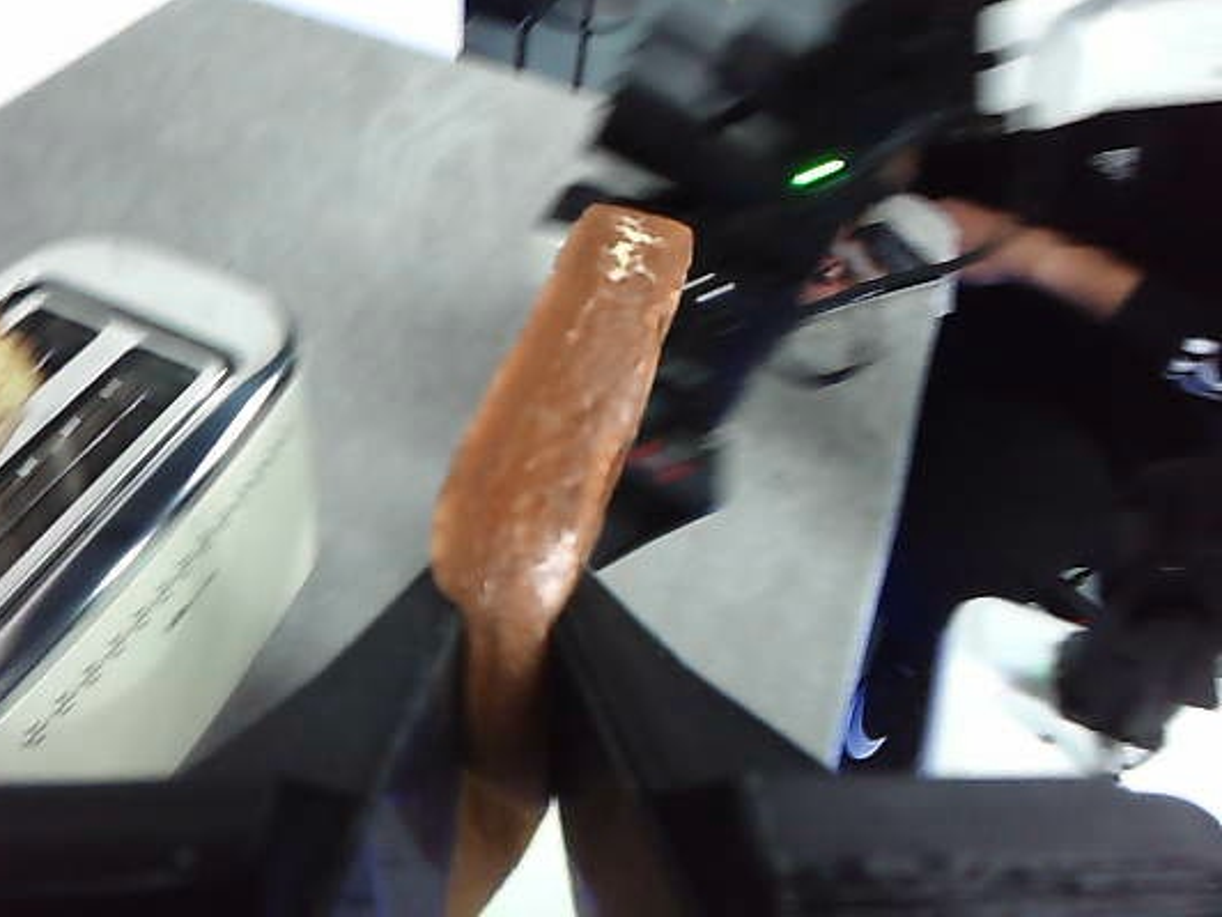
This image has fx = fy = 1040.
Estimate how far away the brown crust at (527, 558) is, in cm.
10.8
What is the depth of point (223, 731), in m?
0.527
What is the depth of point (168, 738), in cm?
47.5
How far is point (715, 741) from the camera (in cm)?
8.4
